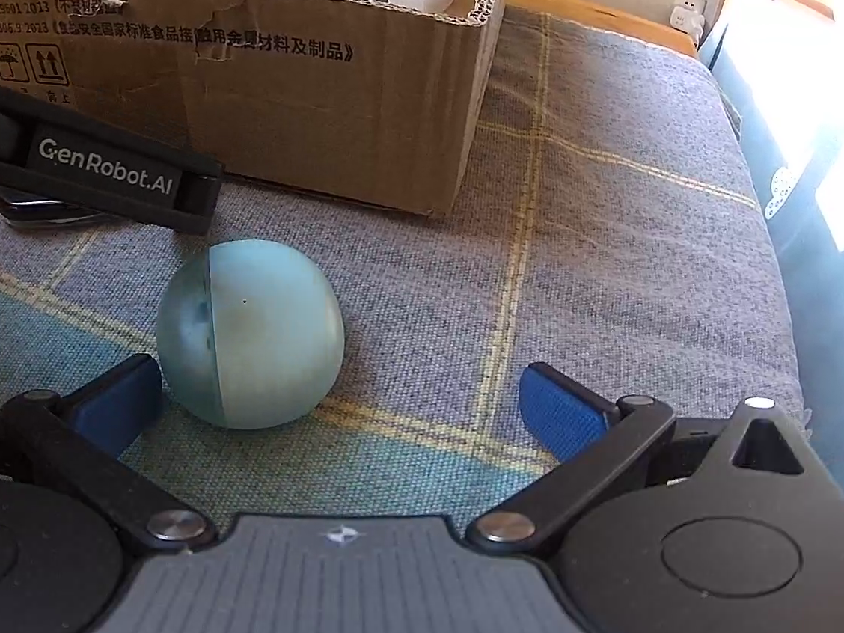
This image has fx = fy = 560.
Prompt: Pushing it toward the image centre, which direction does the smooth pale-blue egg-shaped ball @ 250,328 go: right or left?
Response: right

Prompt: If the robot kept only the left half of the image, would the smooth pale-blue egg-shaped ball @ 250,328 still be visible?
Response: yes

